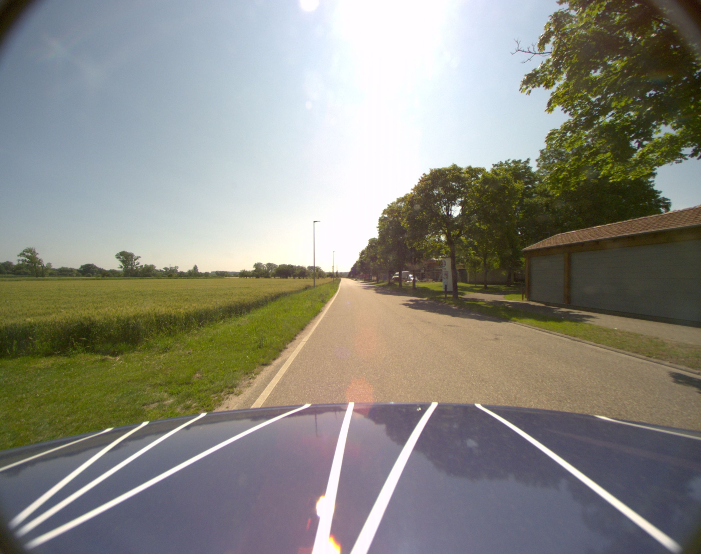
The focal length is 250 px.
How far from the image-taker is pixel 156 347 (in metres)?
5.08

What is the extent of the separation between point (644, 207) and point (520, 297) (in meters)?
25.1

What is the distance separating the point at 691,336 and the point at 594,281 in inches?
186

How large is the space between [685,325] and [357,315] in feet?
35.5

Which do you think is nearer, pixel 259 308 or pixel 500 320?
pixel 500 320

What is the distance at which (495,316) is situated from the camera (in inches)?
410

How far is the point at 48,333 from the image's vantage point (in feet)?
17.8

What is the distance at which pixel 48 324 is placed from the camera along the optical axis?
5.79m

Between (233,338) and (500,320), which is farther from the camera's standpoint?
(500,320)

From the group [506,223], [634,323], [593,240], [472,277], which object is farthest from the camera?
[472,277]

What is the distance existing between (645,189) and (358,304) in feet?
121

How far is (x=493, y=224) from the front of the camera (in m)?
13.7

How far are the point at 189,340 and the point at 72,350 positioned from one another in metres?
2.21

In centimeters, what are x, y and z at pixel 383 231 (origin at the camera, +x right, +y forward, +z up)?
(370, 2859, 553)

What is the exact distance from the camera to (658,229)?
9077mm

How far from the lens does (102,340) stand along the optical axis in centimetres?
546

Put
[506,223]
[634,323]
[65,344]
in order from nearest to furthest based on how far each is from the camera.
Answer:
[65,344] < [634,323] < [506,223]

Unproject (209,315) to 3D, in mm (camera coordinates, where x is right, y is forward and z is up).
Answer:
(-4465, 7718, -1120)

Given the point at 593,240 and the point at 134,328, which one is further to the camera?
the point at 593,240

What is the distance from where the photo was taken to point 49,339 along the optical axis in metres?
5.47

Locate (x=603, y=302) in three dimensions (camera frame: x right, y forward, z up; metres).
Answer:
(10.90, 10.67, -1.00)

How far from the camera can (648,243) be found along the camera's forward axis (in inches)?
351

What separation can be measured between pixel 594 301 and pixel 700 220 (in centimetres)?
416
